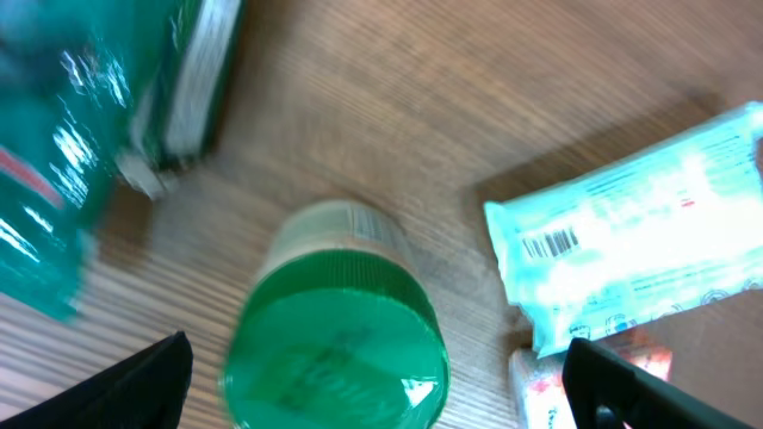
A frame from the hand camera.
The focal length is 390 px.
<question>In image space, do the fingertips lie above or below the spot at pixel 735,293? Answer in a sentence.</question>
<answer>In the image, the fingertips are below the spot at pixel 735,293.</answer>
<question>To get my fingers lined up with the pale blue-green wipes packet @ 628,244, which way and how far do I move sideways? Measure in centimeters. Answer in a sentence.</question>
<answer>The sideways correction needed to align the end effector with the pale blue-green wipes packet @ 628,244 is 11 centimeters to the right.</answer>
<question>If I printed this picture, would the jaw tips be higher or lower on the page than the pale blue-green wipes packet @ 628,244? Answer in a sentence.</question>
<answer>The jaw tips are lower in the picture.</answer>
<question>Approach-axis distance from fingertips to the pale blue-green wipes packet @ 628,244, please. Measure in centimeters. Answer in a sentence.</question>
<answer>To be level with the pale blue-green wipes packet @ 628,244, the gripper must still advance 7 centimeters.</answer>
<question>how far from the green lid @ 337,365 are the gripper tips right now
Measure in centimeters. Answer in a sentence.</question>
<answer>The distance separating the green lid @ 337,365 from the fingertips is 1 centimeter.</answer>
